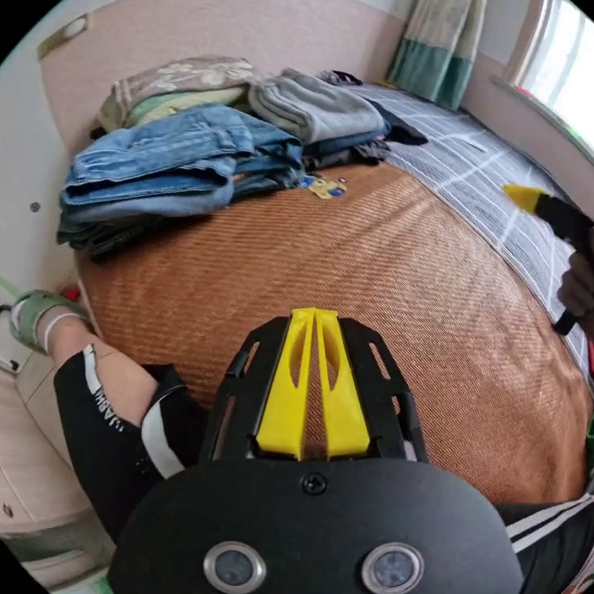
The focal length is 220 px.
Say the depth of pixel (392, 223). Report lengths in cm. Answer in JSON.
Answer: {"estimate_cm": 75.5}
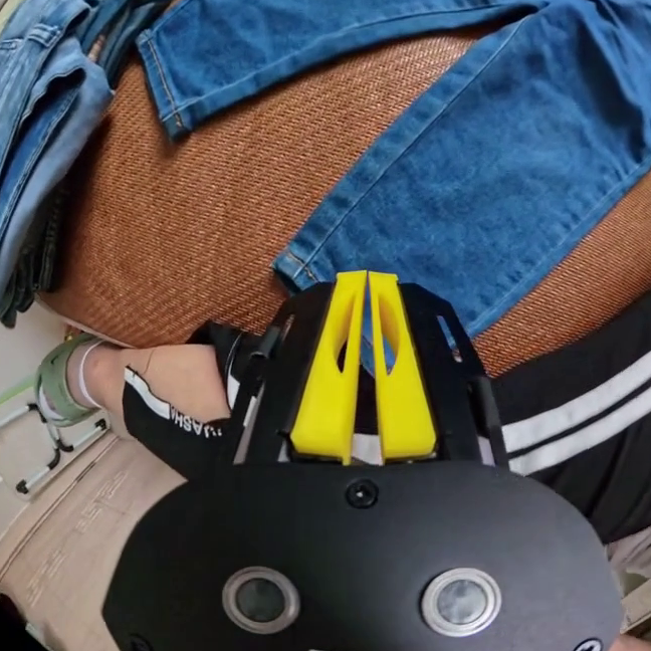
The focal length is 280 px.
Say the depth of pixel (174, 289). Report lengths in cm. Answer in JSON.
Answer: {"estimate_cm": 50.2}
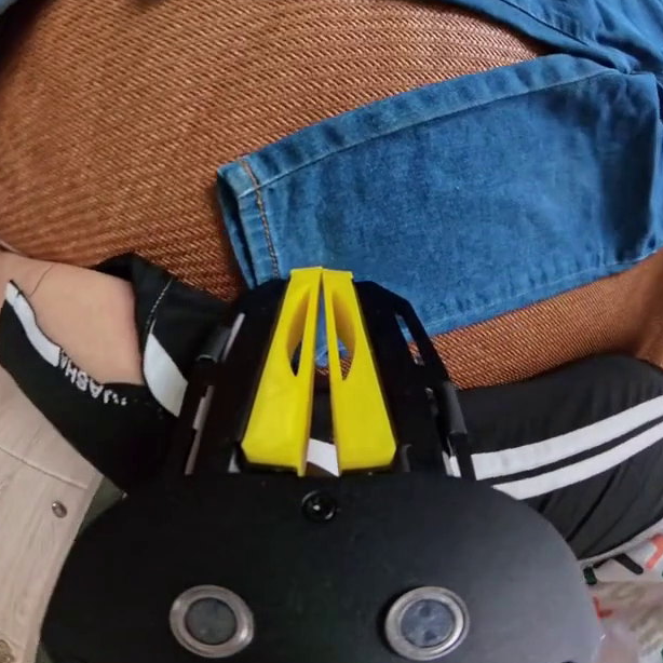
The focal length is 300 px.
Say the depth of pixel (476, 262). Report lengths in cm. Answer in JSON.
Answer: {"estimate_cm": 41.5}
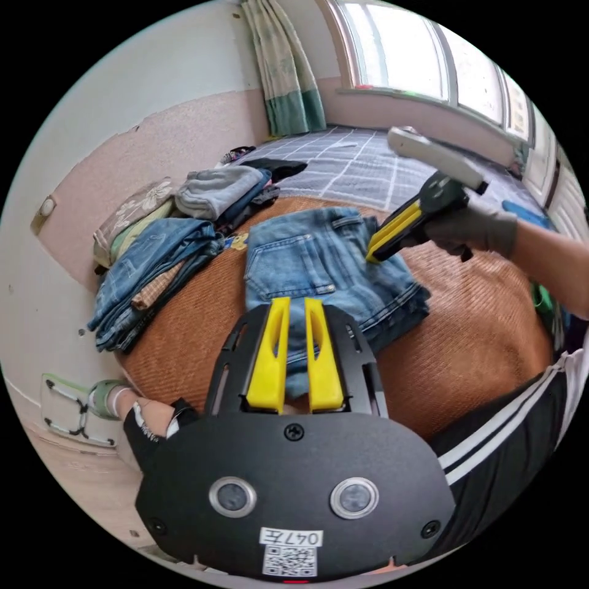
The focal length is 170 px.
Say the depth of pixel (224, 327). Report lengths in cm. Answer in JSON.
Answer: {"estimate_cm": 61.4}
